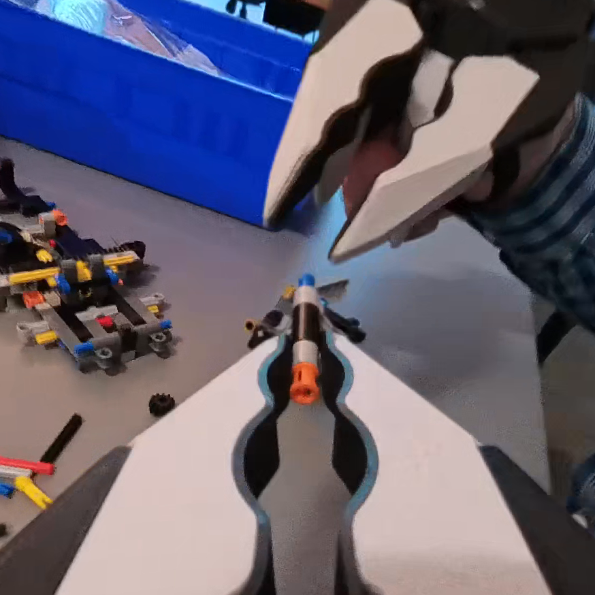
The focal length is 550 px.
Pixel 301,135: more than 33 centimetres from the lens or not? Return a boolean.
False

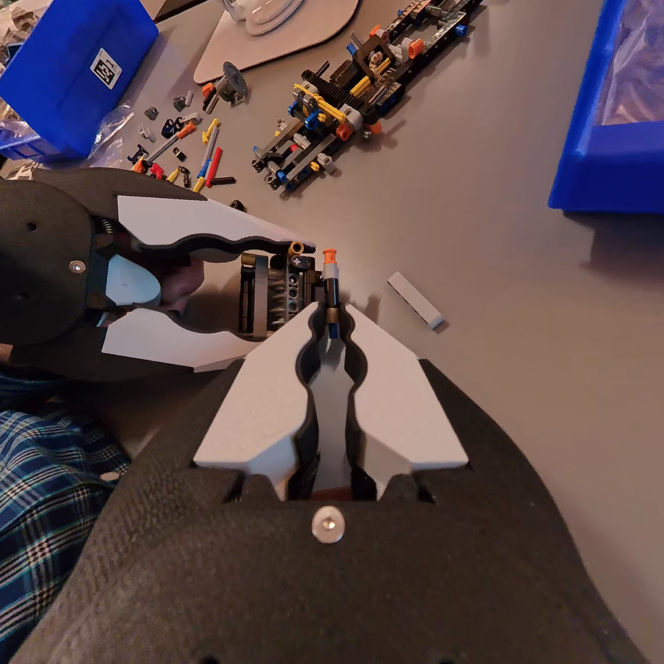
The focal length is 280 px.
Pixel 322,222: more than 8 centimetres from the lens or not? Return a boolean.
True

